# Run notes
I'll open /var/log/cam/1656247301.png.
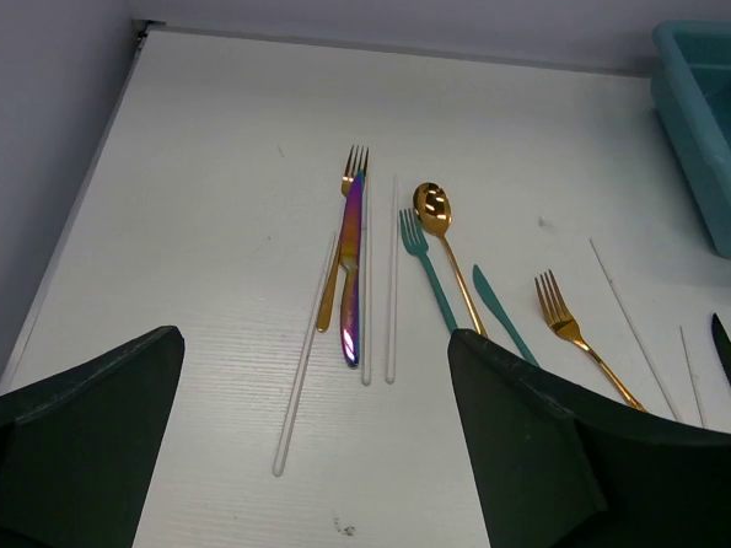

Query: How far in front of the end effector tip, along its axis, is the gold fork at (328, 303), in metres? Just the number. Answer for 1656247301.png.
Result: 0.183
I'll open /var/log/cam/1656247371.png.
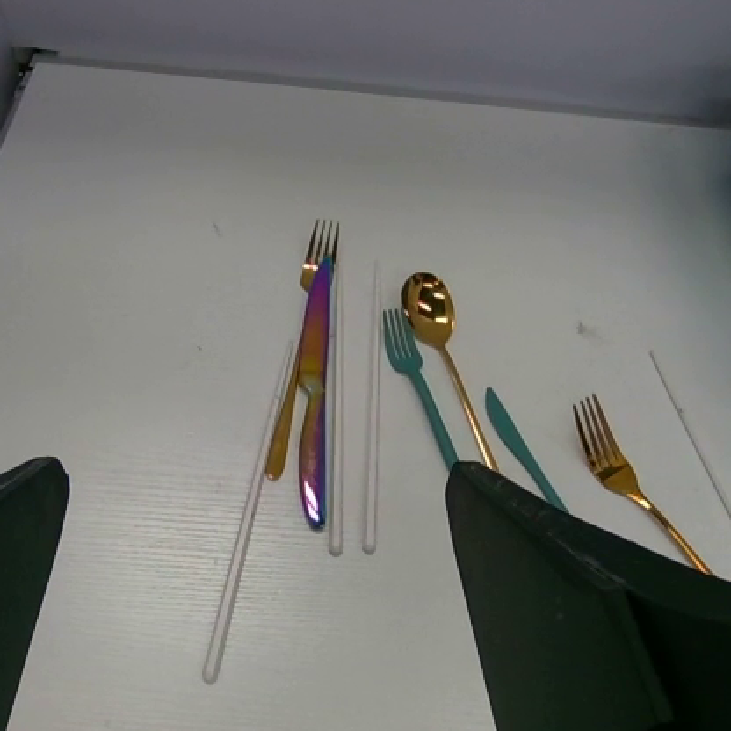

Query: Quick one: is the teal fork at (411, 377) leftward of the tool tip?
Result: No
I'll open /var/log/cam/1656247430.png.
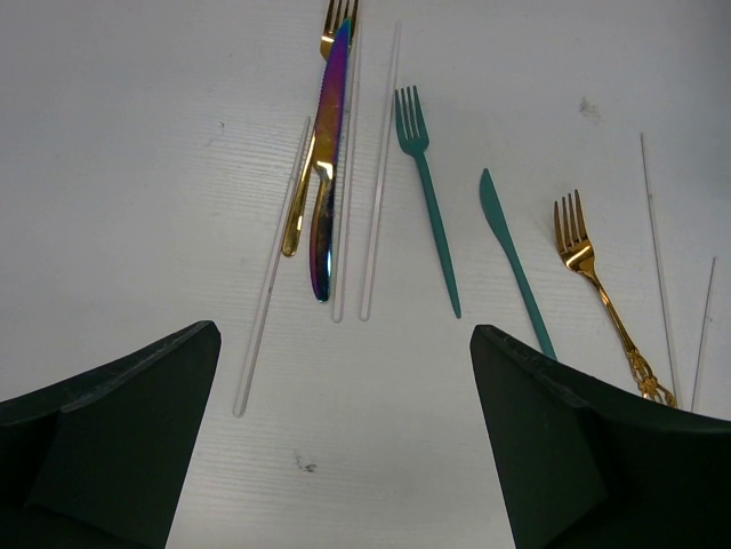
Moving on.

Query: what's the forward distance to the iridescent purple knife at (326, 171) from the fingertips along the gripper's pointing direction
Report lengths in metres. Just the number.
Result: 0.195
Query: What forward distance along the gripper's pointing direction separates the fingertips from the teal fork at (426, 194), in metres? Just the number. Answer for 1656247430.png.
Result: 0.186
